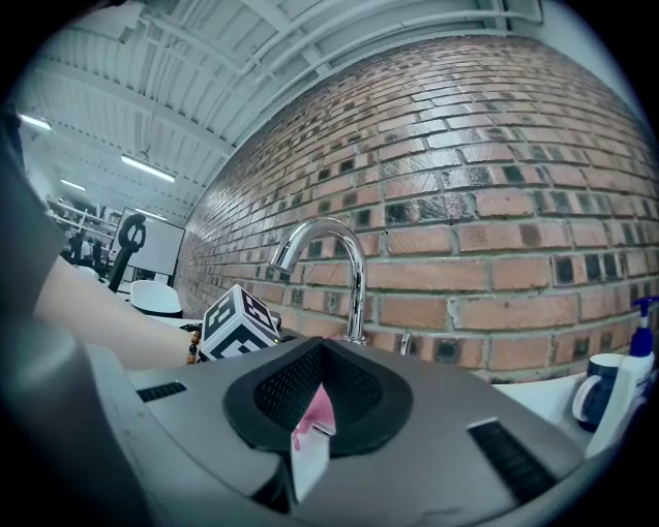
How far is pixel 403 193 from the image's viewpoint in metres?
0.290

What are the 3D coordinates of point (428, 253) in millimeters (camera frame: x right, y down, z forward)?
(172, -17, 245)

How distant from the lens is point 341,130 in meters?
0.448

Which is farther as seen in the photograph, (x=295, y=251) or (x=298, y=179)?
(x=298, y=179)

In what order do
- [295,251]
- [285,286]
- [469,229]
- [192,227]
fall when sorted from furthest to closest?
1. [192,227]
2. [285,286]
3. [469,229]
4. [295,251]

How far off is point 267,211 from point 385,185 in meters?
0.452

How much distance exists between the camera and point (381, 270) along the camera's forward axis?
0.943 ft

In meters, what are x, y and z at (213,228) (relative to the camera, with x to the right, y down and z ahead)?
(-0.895, -0.268, 1.023)

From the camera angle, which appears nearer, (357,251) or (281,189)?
(357,251)

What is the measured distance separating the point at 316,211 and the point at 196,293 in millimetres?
1227

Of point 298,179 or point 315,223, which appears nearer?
point 315,223

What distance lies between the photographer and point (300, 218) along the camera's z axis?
44.9cm

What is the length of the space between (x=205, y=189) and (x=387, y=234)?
3.254 meters

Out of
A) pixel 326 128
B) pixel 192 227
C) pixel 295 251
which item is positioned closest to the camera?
pixel 295 251

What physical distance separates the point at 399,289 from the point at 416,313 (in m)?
0.049

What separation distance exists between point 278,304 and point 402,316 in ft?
1.049

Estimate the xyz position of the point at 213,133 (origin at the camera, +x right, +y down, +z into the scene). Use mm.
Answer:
(-1610, -1826, 1473)

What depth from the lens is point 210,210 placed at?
4.283ft

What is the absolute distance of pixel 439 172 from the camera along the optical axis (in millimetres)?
255

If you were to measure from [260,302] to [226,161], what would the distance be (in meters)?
2.442

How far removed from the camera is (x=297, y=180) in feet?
1.667

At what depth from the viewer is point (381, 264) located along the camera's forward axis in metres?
0.290

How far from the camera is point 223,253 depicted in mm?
749
